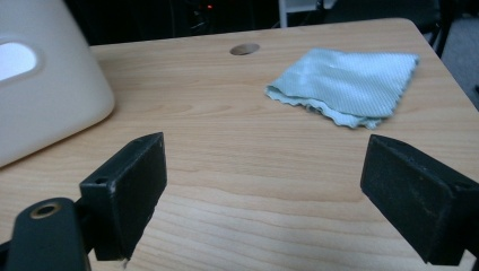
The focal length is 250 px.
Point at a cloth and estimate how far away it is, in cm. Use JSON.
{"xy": [343, 85], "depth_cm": 25.5}
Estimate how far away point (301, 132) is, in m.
0.224
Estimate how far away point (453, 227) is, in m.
0.060
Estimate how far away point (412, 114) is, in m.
0.217
